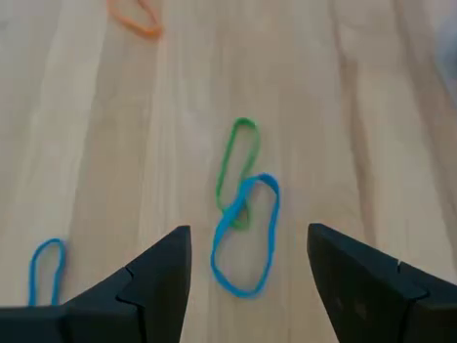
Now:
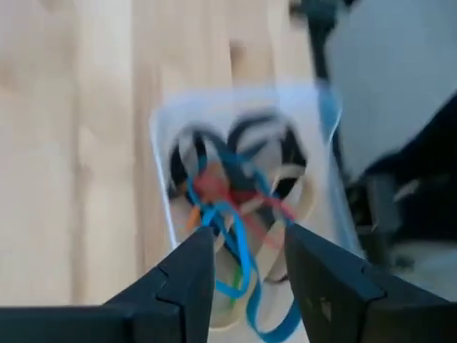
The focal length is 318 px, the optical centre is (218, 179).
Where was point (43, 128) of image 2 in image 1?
[300, 34]
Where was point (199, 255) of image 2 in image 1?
on the gripper
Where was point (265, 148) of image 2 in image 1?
out of view
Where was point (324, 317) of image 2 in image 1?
on the gripper
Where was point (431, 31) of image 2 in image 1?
out of view
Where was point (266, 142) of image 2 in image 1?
out of view
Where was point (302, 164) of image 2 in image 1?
out of view
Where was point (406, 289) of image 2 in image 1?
on the gripper
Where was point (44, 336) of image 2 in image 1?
on the gripper
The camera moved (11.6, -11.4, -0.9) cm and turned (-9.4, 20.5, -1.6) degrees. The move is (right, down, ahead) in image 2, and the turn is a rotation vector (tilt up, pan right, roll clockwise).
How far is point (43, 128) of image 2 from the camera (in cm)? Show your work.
Match in image 1: (300, 34)
Lens distortion: small
With the camera's turn undone = (300, 34) rotated by (9.4, -20.5, 1.6) degrees = (191, -28)
Parallax in y = -28 - 128 = -156 px
Pixels from centre = -28 - 179 = -207 px
Depth = (focal length · move down - pixels from centre · move ahead) / parallax = (318 · (-11.4) - (-207) · (-0.9)) / (-156) = (-3625.2 - 186.3) / (-156) = -3811.5 / (-156) = 24.4 cm
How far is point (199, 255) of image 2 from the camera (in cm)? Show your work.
Match in image 1: it moves with the camera, so can't triangulate
Estimated depth ≈ 8.1 cm
